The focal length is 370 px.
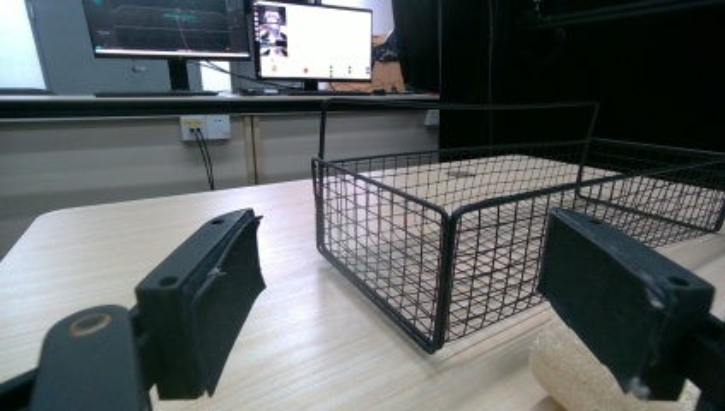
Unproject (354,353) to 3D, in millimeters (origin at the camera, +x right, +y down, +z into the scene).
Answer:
(-4, 78, 197)

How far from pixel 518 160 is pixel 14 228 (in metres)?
1.091

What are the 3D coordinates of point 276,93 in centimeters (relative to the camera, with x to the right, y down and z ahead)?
(-24.7, -32.0, 105.6)

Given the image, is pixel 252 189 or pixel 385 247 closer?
pixel 385 247

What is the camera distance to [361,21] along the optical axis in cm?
107.0

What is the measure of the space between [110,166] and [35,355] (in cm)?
83.8

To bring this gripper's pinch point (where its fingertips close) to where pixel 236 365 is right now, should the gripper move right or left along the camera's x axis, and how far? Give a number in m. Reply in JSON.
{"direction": "left", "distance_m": 0.073}

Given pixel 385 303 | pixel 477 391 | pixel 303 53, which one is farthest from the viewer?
pixel 303 53

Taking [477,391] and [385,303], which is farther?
[385,303]

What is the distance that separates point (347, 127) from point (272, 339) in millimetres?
985

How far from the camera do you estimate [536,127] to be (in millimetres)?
1043

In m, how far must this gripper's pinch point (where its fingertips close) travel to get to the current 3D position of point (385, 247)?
0.209

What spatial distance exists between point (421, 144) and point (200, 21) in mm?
766

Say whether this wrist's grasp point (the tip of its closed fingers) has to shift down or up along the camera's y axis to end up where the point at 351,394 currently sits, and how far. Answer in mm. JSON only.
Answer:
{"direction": "down", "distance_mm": 80}

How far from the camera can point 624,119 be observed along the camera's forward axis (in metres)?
0.819

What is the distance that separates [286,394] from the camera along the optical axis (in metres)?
0.170

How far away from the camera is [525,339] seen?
0.209 meters

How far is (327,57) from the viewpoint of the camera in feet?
3.458

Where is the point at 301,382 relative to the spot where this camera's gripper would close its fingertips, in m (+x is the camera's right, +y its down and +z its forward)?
(-0.039, 0.077, 0.063)

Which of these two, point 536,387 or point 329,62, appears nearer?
point 536,387

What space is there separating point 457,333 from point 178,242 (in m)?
0.252

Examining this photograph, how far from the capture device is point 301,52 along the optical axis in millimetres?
1018

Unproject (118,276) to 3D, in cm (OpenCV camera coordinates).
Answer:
(-18.0, 5.2, 27.1)

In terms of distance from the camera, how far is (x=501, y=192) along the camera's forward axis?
48.7 centimetres

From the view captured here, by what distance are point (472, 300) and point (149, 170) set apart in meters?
0.932

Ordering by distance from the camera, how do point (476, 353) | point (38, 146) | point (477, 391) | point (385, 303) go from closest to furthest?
point (477, 391) < point (476, 353) < point (385, 303) < point (38, 146)

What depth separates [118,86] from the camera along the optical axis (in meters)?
1.390
